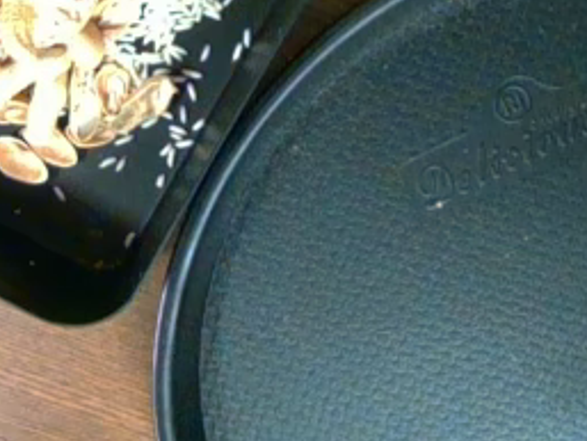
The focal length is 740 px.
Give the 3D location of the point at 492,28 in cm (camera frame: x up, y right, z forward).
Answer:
(7.2, 7.5, 27.5)

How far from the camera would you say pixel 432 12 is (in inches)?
10.67

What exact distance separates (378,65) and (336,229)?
0.214 ft

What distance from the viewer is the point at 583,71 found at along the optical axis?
27.9 centimetres

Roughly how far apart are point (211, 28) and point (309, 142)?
0.06 meters

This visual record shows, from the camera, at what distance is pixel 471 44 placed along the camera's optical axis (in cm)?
27.6

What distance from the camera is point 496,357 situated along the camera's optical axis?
0.31 meters

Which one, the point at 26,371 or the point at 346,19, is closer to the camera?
the point at 346,19

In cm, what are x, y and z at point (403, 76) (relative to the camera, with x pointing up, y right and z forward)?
(5.4, 4.2, 27.8)

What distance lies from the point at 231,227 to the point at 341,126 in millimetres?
57

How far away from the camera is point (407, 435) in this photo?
314 mm

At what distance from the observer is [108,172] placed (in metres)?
0.28

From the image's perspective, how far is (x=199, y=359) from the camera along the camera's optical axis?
304 mm

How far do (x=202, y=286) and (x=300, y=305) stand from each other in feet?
0.13

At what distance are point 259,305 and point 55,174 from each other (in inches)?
3.66

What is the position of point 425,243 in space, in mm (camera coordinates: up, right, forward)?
(-9, 53, 295)

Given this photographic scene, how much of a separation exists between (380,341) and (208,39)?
0.450 ft

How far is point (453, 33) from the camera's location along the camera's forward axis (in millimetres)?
275

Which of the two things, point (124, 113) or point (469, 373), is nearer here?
point (124, 113)

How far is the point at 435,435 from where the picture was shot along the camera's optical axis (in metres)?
0.31
